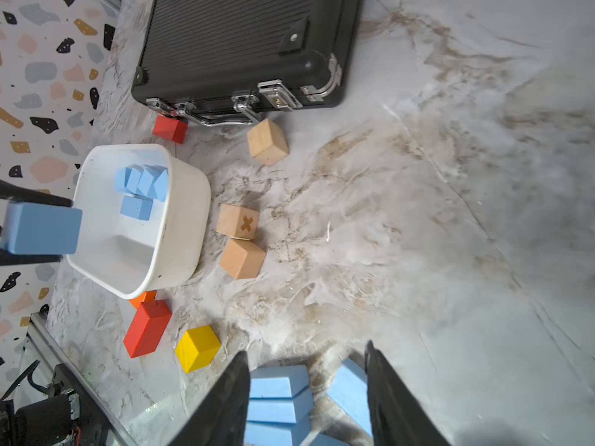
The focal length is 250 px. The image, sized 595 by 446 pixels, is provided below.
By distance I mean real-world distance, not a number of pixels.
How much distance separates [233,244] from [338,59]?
18.8 cm

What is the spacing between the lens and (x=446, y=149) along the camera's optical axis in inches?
7.49

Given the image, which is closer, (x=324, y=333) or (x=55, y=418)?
(x=324, y=333)

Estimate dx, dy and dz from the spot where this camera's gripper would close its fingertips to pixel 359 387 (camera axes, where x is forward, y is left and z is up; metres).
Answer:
(0.092, -0.042, -0.065)

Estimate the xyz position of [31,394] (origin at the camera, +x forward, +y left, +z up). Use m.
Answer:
(0.465, 0.468, -0.283)

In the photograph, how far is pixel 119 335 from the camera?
40.2 centimetres

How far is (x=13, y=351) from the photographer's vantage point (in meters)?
0.601

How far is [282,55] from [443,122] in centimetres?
14.1

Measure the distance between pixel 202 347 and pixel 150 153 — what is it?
0.734 ft

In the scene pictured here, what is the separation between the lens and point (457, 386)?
168 mm

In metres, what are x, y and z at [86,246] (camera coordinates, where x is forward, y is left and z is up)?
(0.397, 0.319, -0.034)

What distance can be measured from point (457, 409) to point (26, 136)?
0.844 metres

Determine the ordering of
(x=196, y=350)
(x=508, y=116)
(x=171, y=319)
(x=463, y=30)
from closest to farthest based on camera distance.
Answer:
(x=508, y=116) < (x=463, y=30) < (x=196, y=350) < (x=171, y=319)

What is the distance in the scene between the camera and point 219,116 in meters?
0.318

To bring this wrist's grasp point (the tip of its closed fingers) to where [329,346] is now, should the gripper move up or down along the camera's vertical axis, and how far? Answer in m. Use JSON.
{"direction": "down", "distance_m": 0.051}

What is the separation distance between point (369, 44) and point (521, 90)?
13.5 cm

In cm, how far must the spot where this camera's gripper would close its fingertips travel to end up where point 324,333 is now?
13.7

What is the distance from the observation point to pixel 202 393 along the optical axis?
29.3cm

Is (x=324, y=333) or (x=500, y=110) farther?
(x=324, y=333)

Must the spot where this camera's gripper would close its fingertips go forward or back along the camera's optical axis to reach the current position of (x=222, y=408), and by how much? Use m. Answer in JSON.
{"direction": "back", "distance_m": 0.027}

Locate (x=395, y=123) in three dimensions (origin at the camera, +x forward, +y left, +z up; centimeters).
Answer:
(21.4, -8.6, 8.1)

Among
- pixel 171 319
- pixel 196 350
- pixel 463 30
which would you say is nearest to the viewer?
pixel 463 30

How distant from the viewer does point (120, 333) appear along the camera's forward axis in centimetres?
40.1

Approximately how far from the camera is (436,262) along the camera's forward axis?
18.4 centimetres

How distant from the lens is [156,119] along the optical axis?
398 mm

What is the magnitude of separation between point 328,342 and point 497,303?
131 mm

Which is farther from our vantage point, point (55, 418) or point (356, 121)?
point (55, 418)
